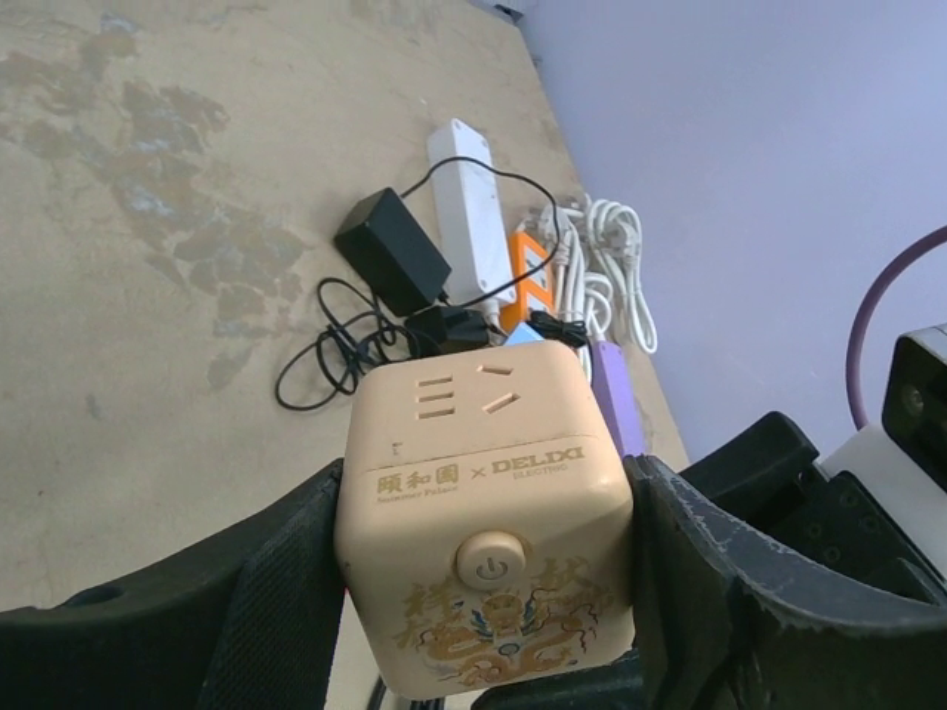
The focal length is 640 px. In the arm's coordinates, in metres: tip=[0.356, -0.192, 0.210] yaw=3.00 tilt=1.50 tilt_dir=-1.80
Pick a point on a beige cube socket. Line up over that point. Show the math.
Beige cube socket: pixel (486, 491)
Spot straight below the gripper: (502, 464)
Offset right in the image: about -0.022 m
Offset up in the image: about -0.019 m
Image right, in the arm's axes = (cos(yaw), sin(yaw)) = (cos(3.00), sin(3.00)) = (-0.990, 0.141)
Image up, in the arm's axes = (-sin(yaw), cos(yaw)) = (-0.141, -0.990)
Move = offset right * image right + offset up * image up = -0.022 * (-0.990, 0.141) + (-0.019) * (-0.141, -0.990) = (0.024, 0.016) m
Goal = tip + move = (0.356, -0.192) + (0.024, 0.016) = (0.380, -0.176) m
Length of the move = sqrt(0.024^2 + 0.016^2) = 0.029 m
Lined up to begin with (within 0.02 m)? 0.029 >= 0.02, so no
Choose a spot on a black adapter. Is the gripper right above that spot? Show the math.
Black adapter: pixel (398, 262)
Spot straight below the gripper: (502, 464)
Offset right in the image: about 0.077 m (as if seen from straight overhead; perspective puts the point's pixel left of the landing spot)
Offset up in the image: about 0.219 m
Image right, in the arm's axes = (cos(yaw), sin(yaw)) = (cos(3.00), sin(3.00)) = (-0.990, 0.141)
Image up, in the arm's axes = (-sin(yaw), cos(yaw)) = (-0.141, -0.990)
Move = offset right * image right + offset up * image up = 0.077 * (-0.990, 0.141) + 0.219 * (-0.141, -0.990) = (-0.107, -0.206) m
Goal = tip + move = (0.356, -0.192) + (-0.107, -0.206) = (0.249, -0.398) m
Length of the move = sqrt((-0.107)^2 + (-0.206)^2) = 0.232 m
Lined up (within 0.02 m)? 0.232 >= 0.02, so no
